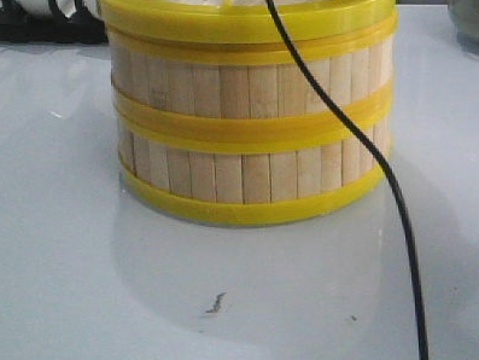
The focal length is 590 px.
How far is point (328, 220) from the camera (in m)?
0.411
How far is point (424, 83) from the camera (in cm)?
64.7
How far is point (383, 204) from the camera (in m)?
0.430
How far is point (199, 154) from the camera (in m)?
0.385
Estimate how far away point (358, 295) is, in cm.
34.5
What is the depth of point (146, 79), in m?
0.384
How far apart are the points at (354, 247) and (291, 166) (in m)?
0.066
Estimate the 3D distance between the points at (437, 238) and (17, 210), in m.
0.295
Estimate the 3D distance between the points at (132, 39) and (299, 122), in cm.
12.1
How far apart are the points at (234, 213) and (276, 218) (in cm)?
2.9
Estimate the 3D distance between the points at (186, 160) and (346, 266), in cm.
12.4
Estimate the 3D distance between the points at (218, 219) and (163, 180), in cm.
4.7
